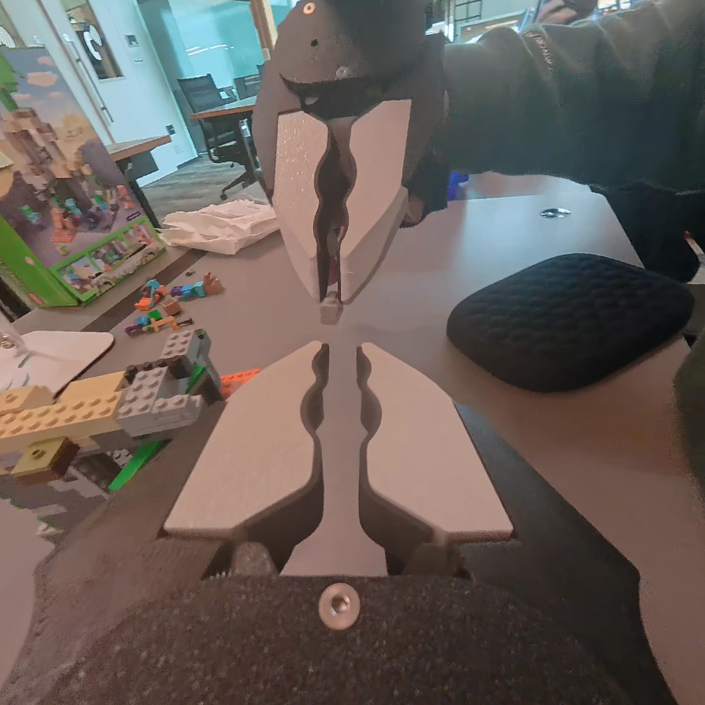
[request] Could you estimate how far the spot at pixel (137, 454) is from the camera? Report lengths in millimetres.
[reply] 158
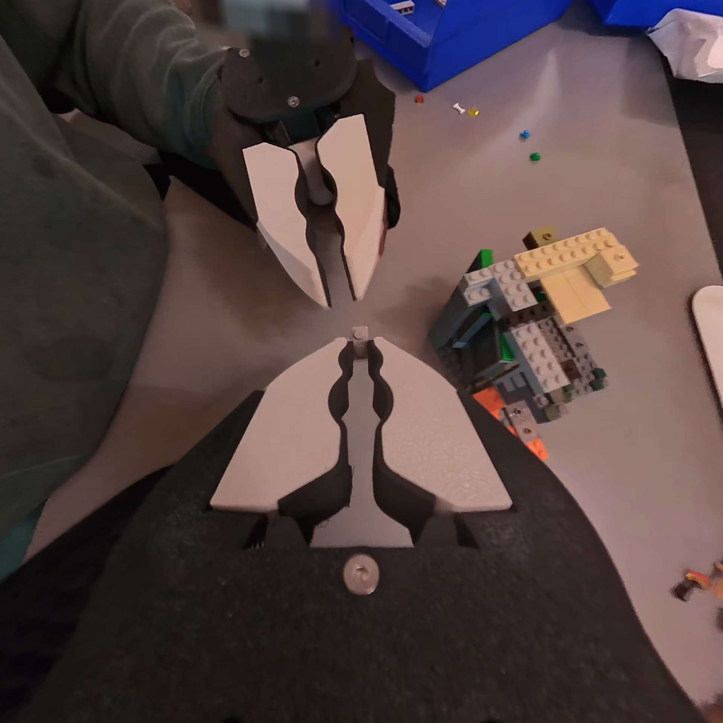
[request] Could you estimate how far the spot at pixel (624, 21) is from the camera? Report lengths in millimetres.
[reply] 392
